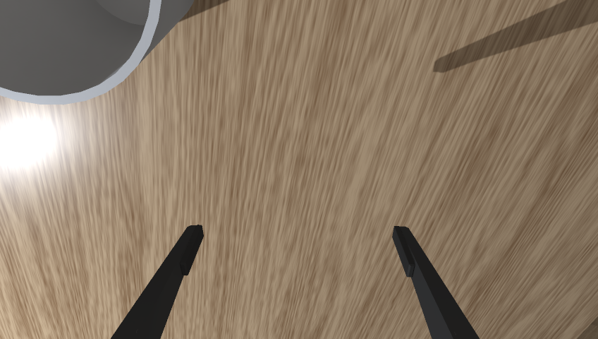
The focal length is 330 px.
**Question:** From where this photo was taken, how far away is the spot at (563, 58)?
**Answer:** approx. 185 millimetres

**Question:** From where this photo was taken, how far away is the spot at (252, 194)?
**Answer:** approx. 230 millimetres

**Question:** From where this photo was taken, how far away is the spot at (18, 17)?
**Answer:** approx. 130 millimetres

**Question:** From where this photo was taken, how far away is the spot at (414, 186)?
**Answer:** approx. 226 millimetres

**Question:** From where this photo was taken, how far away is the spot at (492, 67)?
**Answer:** approx. 187 millimetres

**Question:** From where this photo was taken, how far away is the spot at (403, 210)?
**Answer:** approx. 235 millimetres

